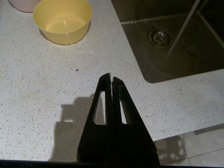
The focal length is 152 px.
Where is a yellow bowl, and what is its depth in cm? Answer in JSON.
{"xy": [62, 21], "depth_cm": 35.3}
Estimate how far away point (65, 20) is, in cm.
35.4
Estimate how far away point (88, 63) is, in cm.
30.7
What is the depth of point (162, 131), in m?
0.249
